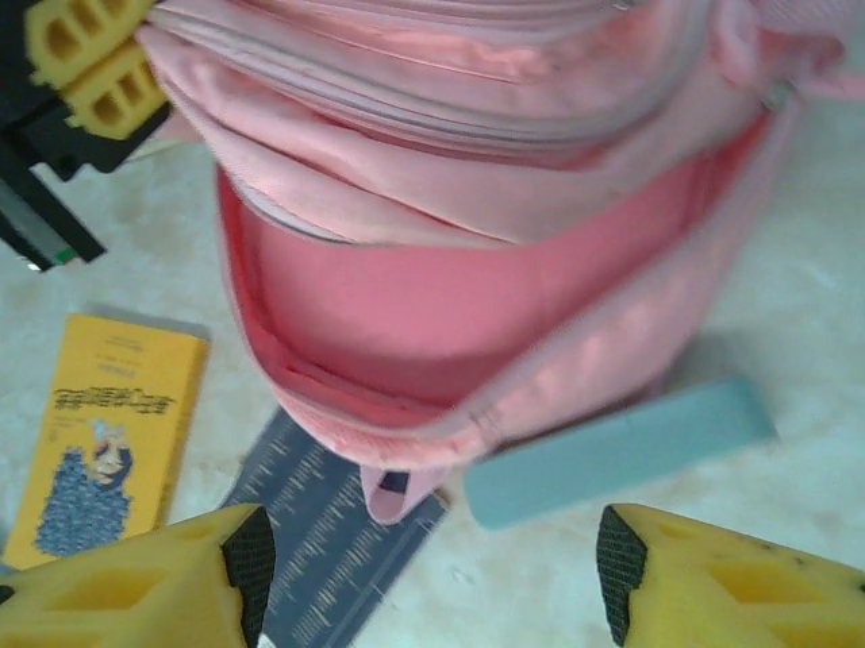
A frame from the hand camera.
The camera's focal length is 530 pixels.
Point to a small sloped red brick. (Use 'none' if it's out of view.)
none

